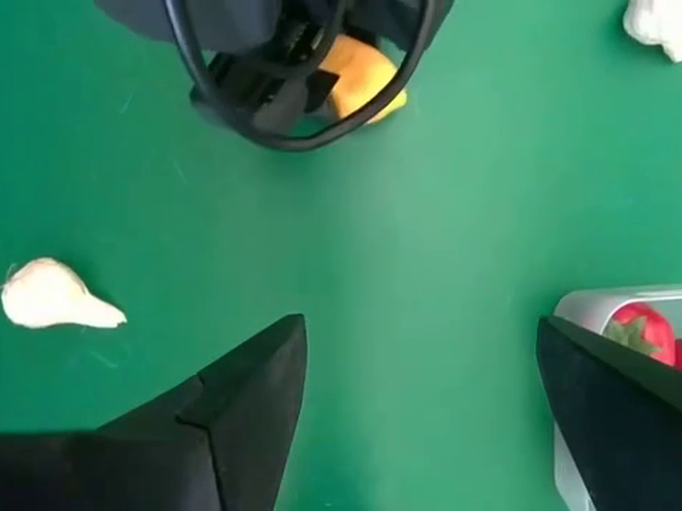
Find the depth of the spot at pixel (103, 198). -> Approximately 34.1 centimetres
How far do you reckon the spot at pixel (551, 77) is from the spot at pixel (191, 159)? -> Approximately 27.8 centimetres
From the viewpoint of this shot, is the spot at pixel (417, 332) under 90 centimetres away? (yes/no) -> Yes
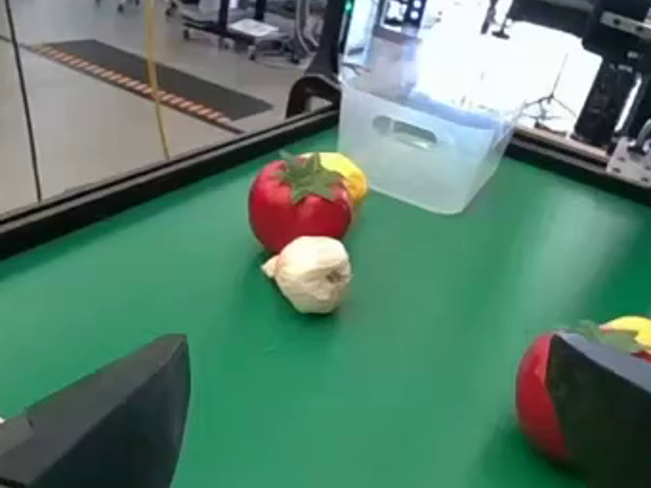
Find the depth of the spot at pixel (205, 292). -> Approximately 37.3 centimetres
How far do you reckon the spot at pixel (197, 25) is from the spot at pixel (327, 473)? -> Approximately 473.0 centimetres
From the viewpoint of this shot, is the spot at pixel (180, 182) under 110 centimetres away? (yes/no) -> Yes
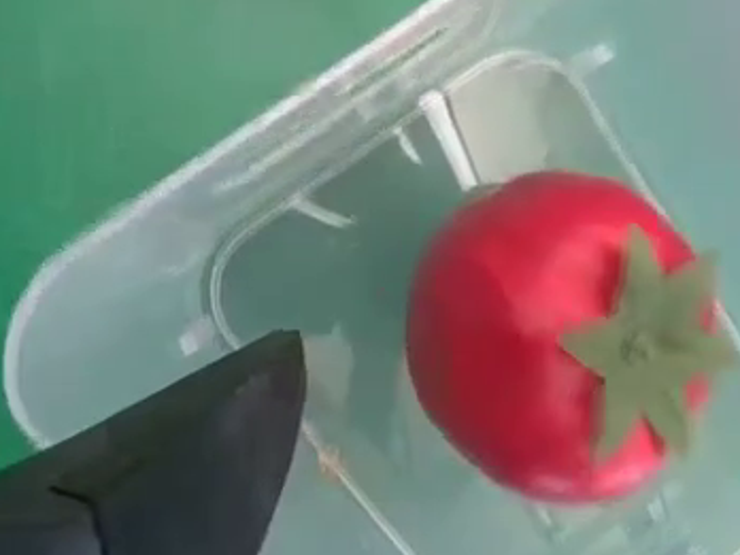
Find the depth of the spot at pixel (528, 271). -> Approximately 12.1 centimetres
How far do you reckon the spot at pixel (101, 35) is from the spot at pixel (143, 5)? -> Approximately 1.3 centimetres
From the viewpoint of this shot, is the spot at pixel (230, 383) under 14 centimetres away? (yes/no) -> Yes
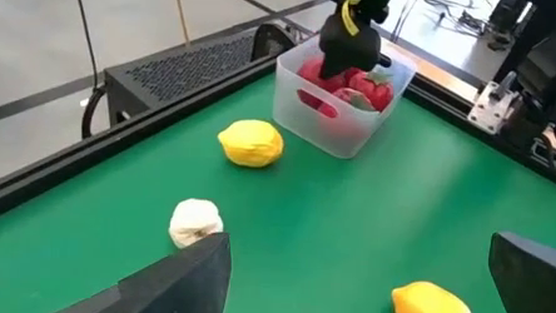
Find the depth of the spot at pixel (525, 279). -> Approximately 8.3 centimetres
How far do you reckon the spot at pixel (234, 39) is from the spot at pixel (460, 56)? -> Approximately 234.1 centimetres
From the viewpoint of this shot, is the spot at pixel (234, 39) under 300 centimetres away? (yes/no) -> Yes
